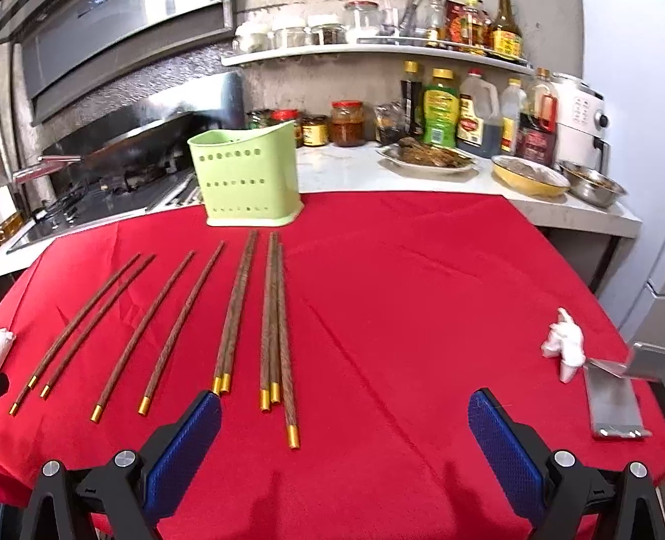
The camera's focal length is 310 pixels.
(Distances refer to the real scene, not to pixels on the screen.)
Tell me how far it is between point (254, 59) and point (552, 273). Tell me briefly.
The 3D distance between point (254, 59) and point (552, 273) comes to 76.1 centimeters.
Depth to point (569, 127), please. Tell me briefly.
Looking through the camera, point (569, 127) is about 56.9 centimeters away.
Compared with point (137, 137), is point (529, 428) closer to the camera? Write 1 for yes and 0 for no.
1
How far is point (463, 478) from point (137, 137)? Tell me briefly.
The straight-line distance between point (463, 478) and point (137, 137) is 78.5 centimeters.
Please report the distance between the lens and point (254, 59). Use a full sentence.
In this image, the depth of point (254, 59) is roughly 61.4 centimeters.
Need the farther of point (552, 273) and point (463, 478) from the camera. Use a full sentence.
Of point (552, 273) and point (463, 478), the camera is farther from point (552, 273).
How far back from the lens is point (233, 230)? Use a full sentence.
The estimated depth of point (233, 230) from the camera is 42.3 centimeters.
